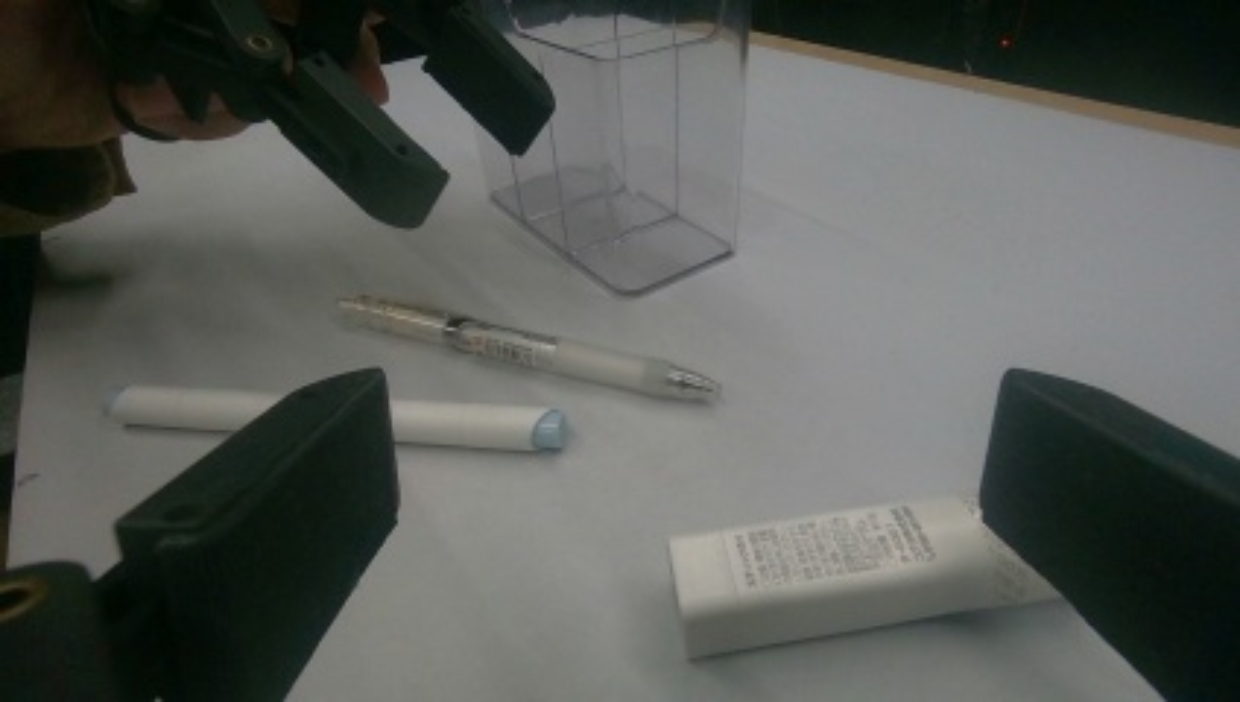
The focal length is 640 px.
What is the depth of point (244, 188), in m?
0.350
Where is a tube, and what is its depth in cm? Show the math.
Position in the image: (855, 574)
Edges: (854, 511), (873, 626)
Size in pixels = √((873 − 854)² + (626 − 511)²) = 117 px
Actual size ≈ 2.3 cm
Depth = focal length × actual size / size in pixels = 640 × 2.3 / 117 = 12.6 cm
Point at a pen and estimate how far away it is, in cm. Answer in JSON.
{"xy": [530, 349], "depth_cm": 21.2}
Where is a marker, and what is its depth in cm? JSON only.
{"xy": [457, 422], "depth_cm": 18.3}
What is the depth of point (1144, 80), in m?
1.455
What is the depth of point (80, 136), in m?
0.210
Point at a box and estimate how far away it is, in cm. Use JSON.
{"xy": [624, 138], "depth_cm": 20.6}
